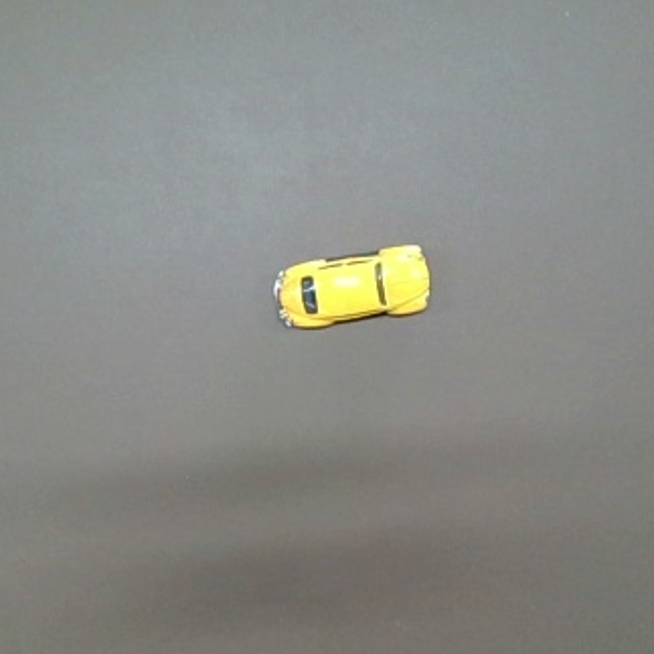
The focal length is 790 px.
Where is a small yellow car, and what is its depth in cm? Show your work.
Position in the image: (347, 288)
Edge pixels: (276, 298), (427, 276)
Size in the image = √((427 - 276)² + (298 - 276)²) = 153 px
True size ≈ 10.8 cm
Distance = focal length × true size / size in the image = 790 × 10.8 / 153 = 55.8 cm
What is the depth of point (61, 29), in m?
0.540
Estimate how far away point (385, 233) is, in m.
0.566
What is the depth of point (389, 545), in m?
0.607
